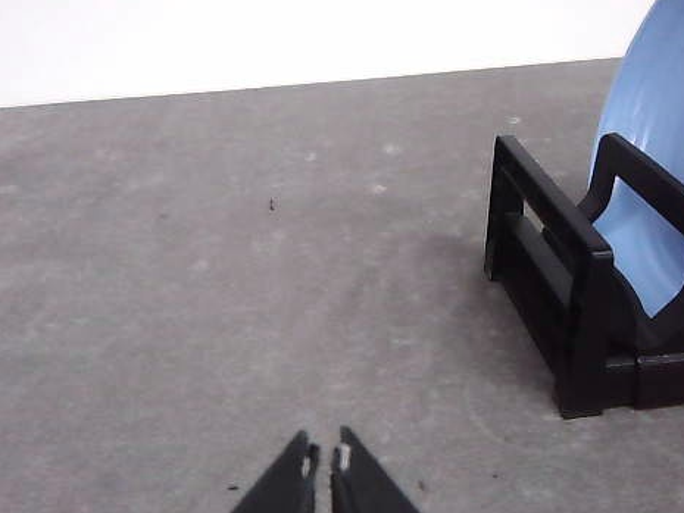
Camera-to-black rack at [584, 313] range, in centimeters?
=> 25.6
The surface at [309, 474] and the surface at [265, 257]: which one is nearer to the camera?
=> surface at [309, 474]
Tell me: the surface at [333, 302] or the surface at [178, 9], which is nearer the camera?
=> surface at [333, 302]
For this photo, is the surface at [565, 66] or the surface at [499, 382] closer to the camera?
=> surface at [499, 382]
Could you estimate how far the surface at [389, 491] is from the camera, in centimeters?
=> 9.9
